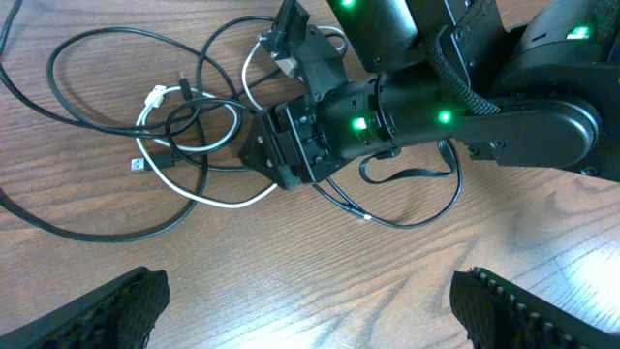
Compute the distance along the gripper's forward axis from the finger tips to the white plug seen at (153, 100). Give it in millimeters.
249 mm.
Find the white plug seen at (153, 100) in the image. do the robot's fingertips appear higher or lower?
Lower.
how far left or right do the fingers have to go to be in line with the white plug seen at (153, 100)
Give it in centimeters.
16.2 cm to the left.
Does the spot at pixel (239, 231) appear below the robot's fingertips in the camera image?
No.
